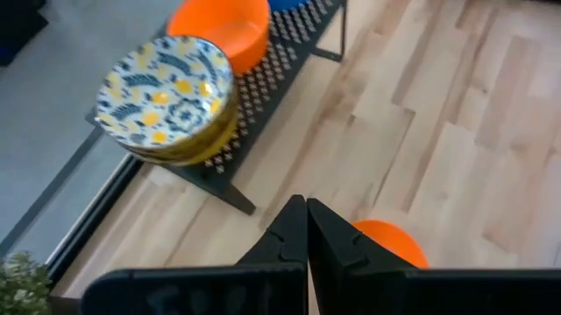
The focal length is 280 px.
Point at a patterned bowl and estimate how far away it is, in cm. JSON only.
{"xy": [168, 95], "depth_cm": 28.9}
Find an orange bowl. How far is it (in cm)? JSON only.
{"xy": [384, 233], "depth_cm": 33.5}
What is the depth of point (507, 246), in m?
0.344
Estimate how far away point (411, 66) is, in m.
0.463
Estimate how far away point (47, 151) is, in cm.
167.2
